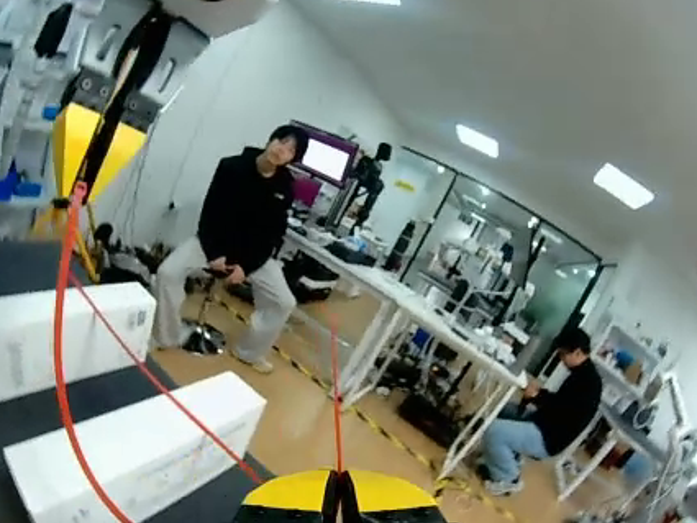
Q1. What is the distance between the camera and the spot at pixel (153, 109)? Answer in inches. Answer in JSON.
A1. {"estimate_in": 6.4}

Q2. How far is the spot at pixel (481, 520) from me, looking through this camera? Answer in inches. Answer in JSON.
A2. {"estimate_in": 54.8}

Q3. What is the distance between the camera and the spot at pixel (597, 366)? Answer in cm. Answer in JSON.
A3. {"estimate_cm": 314.6}

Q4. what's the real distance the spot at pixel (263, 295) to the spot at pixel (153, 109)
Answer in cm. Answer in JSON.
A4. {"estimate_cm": 161.8}

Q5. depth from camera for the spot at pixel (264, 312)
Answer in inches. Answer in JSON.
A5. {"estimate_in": 68.5}

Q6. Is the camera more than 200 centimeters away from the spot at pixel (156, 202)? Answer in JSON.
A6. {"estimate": true}

